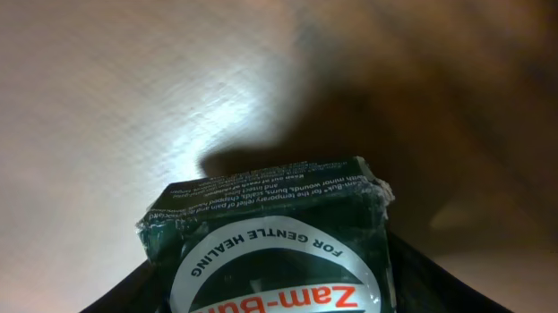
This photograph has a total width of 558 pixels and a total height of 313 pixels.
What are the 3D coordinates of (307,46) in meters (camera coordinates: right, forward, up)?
(0.008, 0.082, 0.031)

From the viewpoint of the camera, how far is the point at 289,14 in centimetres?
8.0

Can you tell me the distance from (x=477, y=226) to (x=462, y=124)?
35 millimetres

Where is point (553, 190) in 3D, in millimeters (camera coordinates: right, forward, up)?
(79, 84, -10)

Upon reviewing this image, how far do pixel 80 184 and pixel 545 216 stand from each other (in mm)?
166

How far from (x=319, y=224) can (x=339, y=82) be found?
0.135 feet

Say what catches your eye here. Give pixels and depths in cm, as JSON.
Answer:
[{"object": "green Zam-Buk packet", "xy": [276, 237], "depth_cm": 7.2}]

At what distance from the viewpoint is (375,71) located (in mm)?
81

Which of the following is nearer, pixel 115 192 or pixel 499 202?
pixel 499 202

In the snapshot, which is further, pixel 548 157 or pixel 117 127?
pixel 117 127

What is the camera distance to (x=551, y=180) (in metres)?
0.083

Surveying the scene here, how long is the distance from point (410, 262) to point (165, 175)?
0.087 meters

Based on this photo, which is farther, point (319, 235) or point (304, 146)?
point (304, 146)

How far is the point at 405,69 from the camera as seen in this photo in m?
0.080

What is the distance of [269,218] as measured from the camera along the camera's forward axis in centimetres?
7.1

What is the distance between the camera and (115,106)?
0.336 feet

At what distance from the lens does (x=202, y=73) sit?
0.091 meters

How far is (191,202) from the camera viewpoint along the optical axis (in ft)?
0.259
